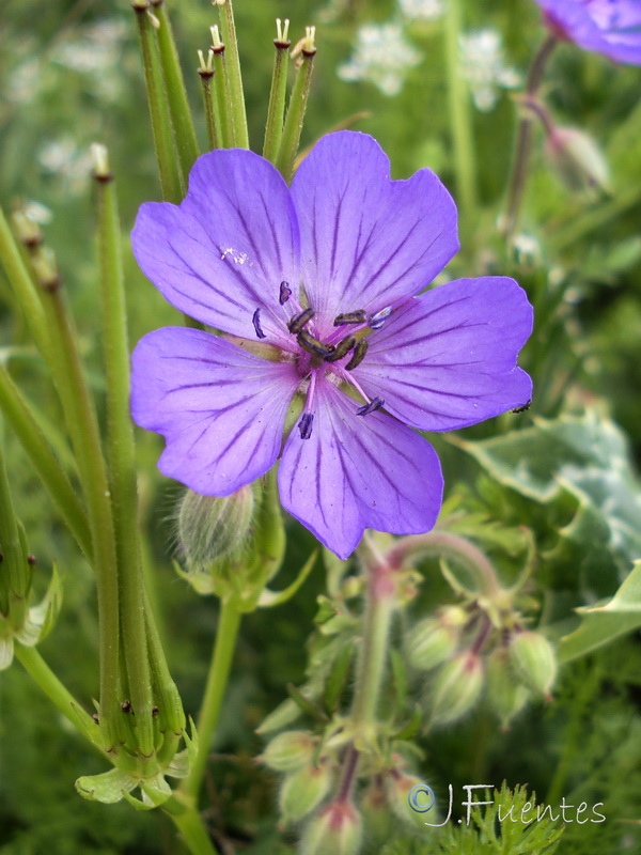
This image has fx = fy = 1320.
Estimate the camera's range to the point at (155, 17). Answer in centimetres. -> 10.0 cm
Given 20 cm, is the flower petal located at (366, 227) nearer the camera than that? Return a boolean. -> True
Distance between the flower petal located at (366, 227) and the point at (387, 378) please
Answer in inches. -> 0.5 in
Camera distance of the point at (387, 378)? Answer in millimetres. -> 116 mm
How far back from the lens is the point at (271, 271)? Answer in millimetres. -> 115 mm
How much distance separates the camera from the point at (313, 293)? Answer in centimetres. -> 11.9 cm
